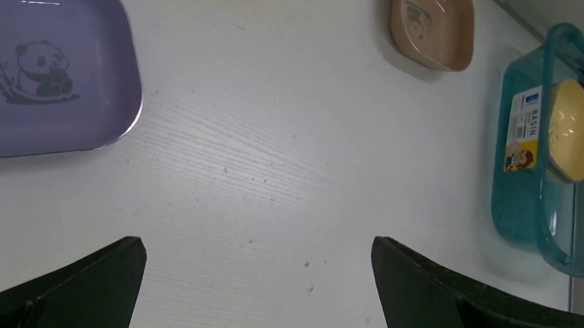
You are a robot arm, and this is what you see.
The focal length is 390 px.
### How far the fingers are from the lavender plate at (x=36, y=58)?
0.256 meters away.

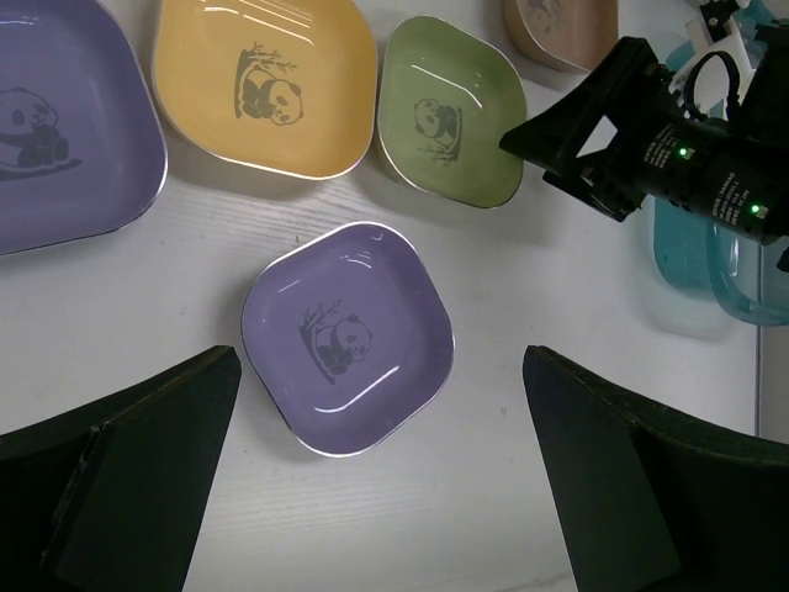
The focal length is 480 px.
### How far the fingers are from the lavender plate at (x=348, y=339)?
0.208 meters away.

